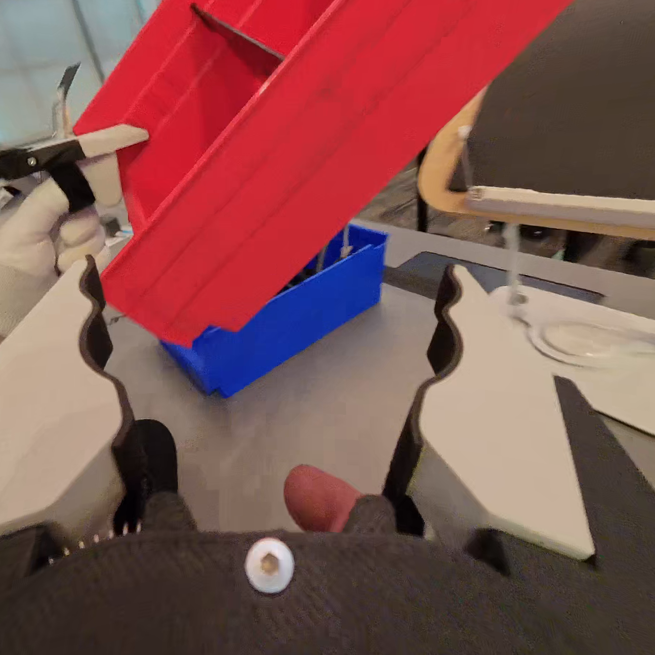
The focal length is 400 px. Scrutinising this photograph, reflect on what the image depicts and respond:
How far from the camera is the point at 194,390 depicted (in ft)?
1.551

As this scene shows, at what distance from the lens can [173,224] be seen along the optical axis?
0.168m

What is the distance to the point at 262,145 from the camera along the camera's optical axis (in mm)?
165

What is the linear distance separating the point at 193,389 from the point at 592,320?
18.39 inches

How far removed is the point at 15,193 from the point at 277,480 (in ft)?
1.124

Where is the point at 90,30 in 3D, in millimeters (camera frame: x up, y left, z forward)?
(3329, 2661, 3815)

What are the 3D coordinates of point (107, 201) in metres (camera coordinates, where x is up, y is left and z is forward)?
(0.108, 0.189, 0.307)

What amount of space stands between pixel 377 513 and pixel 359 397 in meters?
0.384

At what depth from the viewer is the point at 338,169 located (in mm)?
198

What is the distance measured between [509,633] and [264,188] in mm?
172

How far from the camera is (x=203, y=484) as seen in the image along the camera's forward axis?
0.371m

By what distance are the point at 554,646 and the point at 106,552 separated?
0.052 m

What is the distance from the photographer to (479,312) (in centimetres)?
10.8

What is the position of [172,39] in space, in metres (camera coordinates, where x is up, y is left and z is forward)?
(0.222, 0.120, 0.273)

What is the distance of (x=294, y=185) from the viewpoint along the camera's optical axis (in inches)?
7.47

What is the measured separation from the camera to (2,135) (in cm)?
362.1

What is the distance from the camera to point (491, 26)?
187 mm
